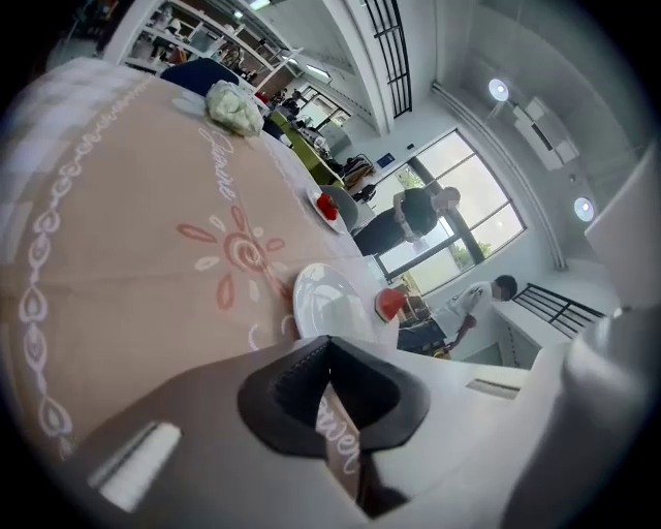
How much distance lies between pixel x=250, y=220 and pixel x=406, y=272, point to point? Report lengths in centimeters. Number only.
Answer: 447.7
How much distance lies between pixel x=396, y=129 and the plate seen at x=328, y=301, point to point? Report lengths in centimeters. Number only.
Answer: 528.9
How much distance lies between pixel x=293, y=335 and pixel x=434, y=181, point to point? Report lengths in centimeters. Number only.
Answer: 482.5
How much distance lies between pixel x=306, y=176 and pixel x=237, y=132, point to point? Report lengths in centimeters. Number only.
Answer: 24.3
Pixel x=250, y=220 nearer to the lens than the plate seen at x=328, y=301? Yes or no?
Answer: yes
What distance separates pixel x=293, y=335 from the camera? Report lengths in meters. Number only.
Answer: 0.126
